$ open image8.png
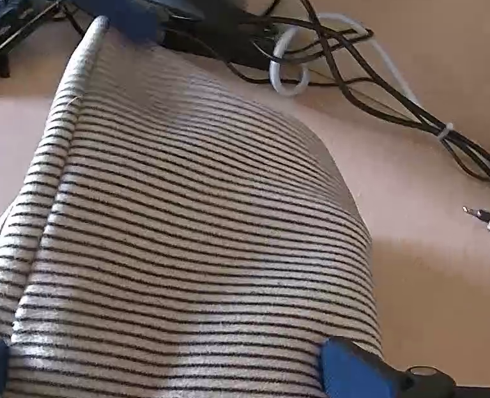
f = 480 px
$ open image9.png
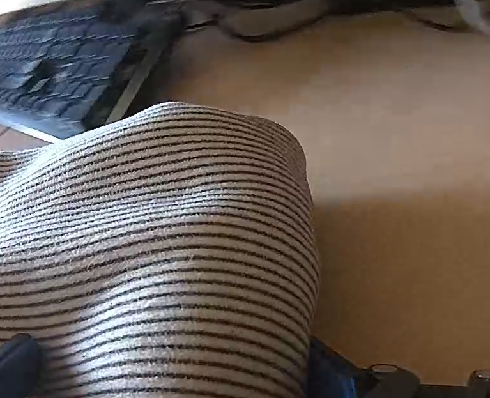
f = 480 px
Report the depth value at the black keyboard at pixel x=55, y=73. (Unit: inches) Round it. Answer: approximately 15 inches
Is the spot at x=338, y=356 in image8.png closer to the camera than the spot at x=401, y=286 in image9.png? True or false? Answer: true
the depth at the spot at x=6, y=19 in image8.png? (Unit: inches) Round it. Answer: approximately 13 inches
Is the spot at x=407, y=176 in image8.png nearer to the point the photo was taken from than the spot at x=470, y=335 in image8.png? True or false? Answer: false
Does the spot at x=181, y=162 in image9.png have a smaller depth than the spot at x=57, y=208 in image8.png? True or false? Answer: false
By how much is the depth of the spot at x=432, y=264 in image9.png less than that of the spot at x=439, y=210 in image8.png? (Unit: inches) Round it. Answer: 6 inches
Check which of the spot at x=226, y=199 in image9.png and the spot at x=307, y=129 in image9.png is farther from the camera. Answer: the spot at x=307, y=129 in image9.png
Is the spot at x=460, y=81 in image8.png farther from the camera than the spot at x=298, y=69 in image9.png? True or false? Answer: true
